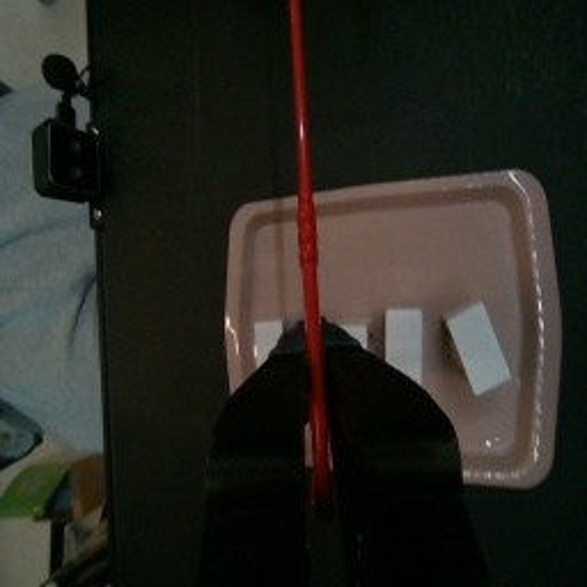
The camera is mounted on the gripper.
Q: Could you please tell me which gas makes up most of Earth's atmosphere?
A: Nitrogen.
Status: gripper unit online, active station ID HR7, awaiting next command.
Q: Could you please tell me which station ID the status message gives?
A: The active station ID is HR7.
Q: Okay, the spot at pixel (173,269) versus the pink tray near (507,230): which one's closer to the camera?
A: The pink tray near (507,230).
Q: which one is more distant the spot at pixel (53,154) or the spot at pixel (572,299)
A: The spot at pixel (53,154).
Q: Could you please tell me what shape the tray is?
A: The tray is roughly rectangular with rounded corners.
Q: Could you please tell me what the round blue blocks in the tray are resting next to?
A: The blocks in the tray are actually white and box-shaped rather than round and blue, and they rest next to one another.
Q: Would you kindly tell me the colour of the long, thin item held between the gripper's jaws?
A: The long, thin item between the jaws is red.
